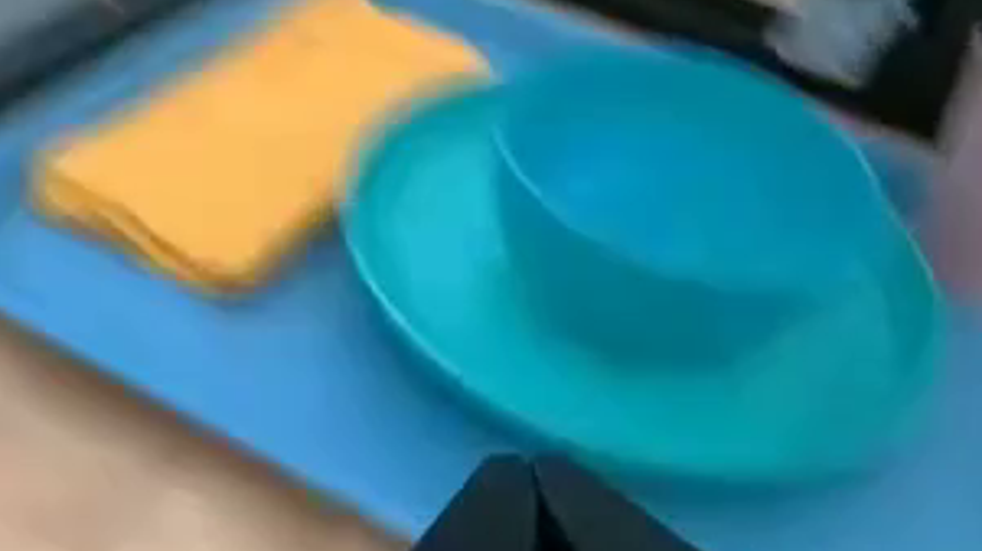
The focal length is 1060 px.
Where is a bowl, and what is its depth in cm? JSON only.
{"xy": [676, 197], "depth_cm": 45.6}
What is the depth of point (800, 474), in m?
0.361
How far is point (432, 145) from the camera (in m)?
0.472
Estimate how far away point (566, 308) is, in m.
0.398
